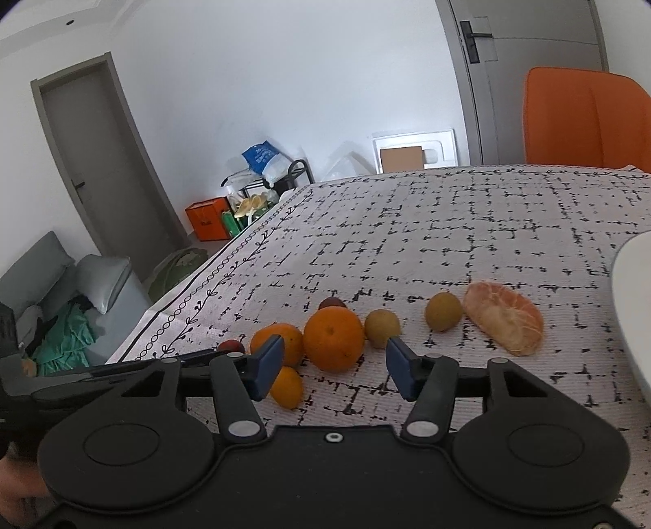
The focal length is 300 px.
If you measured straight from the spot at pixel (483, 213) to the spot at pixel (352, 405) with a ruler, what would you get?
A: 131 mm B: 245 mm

B

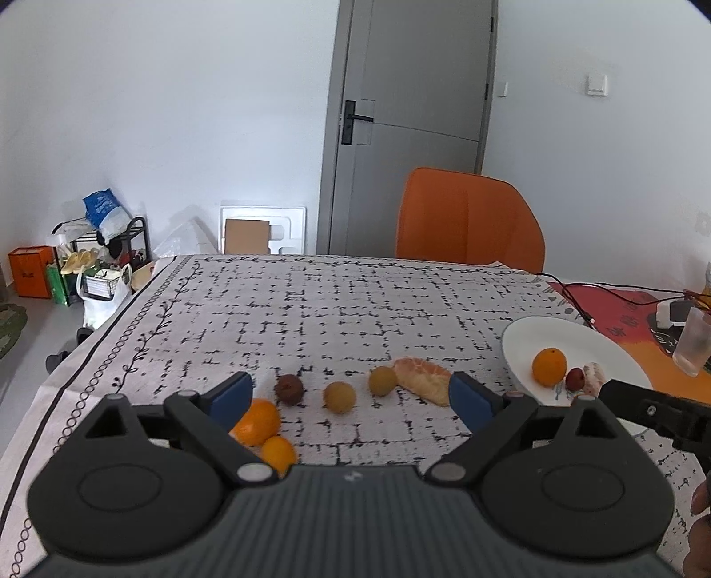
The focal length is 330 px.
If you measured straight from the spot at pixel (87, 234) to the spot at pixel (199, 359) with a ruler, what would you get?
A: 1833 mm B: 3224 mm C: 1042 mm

A

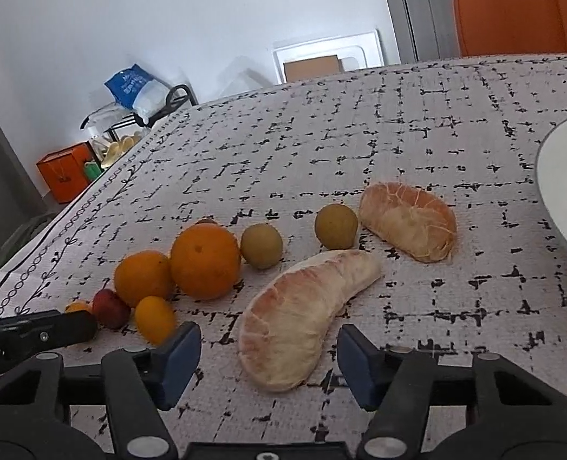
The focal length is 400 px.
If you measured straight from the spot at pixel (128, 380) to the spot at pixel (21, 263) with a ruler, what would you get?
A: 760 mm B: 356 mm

B

